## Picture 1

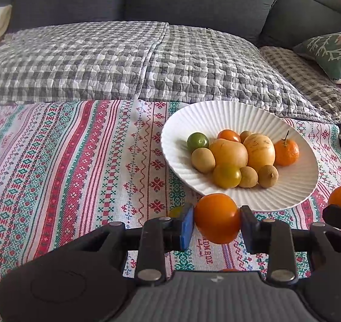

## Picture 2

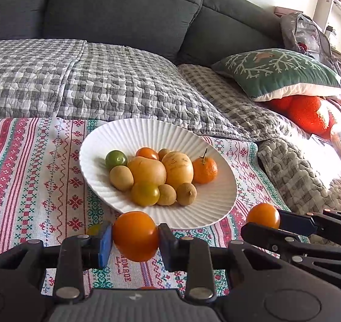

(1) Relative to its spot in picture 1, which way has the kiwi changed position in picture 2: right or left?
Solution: Left
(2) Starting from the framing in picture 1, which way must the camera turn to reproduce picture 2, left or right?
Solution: Right
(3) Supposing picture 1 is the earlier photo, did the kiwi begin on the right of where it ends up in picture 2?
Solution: Yes
